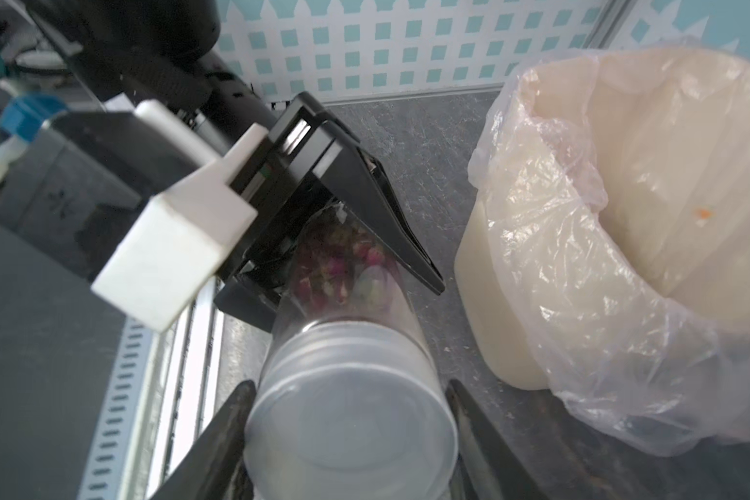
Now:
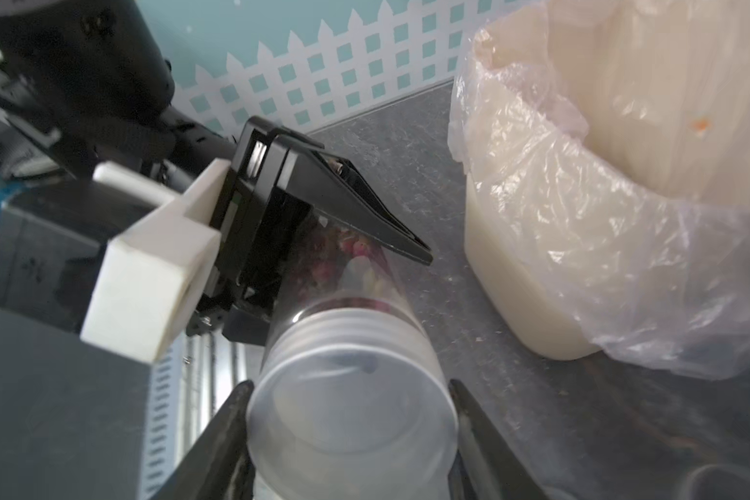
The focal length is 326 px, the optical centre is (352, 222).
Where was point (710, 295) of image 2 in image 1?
[671, 390]
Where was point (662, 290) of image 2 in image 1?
[631, 373]
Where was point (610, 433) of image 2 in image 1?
[542, 461]
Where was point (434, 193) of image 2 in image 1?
[438, 199]
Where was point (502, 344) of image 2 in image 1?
[467, 359]
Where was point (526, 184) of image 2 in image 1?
[537, 239]
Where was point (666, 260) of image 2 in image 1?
[643, 350]
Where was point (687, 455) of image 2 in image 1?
[602, 495]
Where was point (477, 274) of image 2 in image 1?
[461, 290]
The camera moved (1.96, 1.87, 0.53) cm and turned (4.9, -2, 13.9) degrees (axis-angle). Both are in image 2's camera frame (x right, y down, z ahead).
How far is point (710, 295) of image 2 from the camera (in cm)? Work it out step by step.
In image 1: (671, 390)
Lens distortion: small, but non-square pixels can throw off triangulation
Estimated depth ≈ 13.6 cm
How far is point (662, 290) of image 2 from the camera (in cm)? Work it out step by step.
In image 1: (631, 373)
Lens distortion: small, but non-square pixels can throw off triangulation
Estimated depth ≈ 14.6 cm
